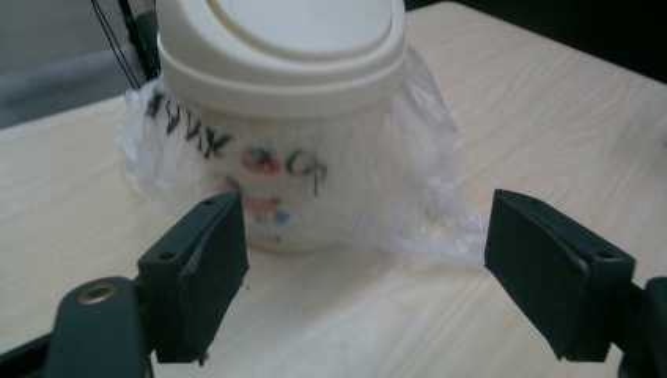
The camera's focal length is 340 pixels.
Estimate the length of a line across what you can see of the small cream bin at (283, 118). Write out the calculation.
True size ≈ 27.1 cm
Opposite edges: (128, 107), (456, 136)
Size in pixels = √((456 - 128)² + (136 - 107)²) = 329 px
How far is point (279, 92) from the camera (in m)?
0.148
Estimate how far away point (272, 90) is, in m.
0.148
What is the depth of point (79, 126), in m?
0.334
